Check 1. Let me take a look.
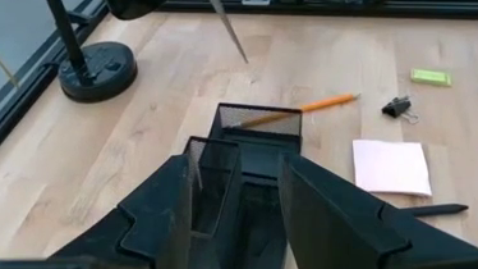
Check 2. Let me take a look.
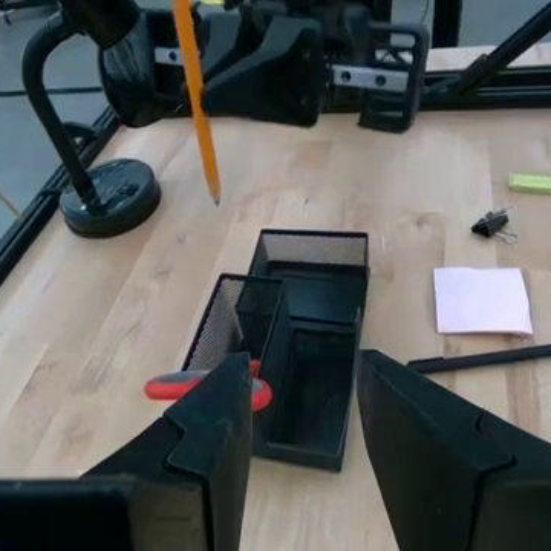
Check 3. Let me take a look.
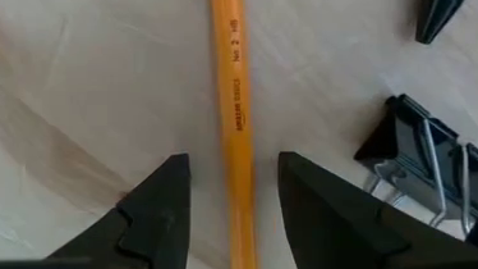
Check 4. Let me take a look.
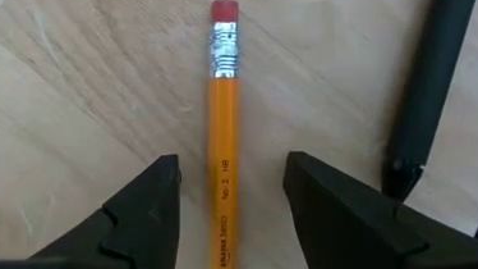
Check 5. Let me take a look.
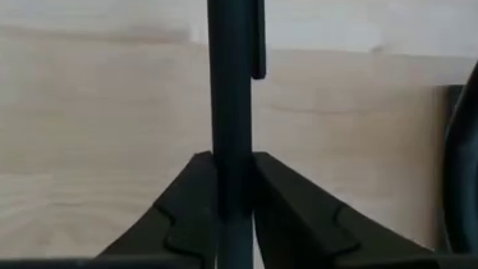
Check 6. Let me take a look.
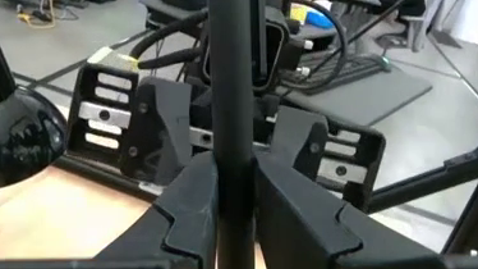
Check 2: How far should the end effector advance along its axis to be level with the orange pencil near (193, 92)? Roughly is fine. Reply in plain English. The remaining forward travel before the fingers are even with the orange pencil near (193, 92) is 161 mm.
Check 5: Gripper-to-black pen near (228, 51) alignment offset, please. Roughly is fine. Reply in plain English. Aligning the claw with the black pen near (228, 51) in the end effector's frame takes 2 mm to the left and 32 mm up.
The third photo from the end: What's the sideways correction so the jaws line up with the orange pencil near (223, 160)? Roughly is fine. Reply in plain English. With respect to the gripper tips, the lateral displacement of the orange pencil near (223, 160) is 2 mm to the left.
